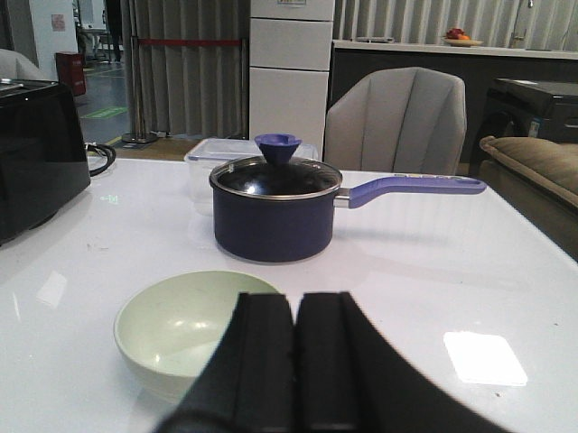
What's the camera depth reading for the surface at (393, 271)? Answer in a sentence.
In this image, the depth of the surface at (393, 271) is roughly 21.3 inches.

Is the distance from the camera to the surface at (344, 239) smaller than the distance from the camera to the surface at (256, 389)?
No

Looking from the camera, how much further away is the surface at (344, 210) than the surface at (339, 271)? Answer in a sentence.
Behind the surface at (339, 271), at a greater camera distance, sits the surface at (344, 210), by 6.9 inches.

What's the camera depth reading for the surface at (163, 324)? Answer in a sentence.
The range from the camera to the surface at (163, 324) is 16.2 inches.

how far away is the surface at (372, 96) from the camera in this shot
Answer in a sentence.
In this image, the depth of the surface at (372, 96) is roughly 62.9 inches.

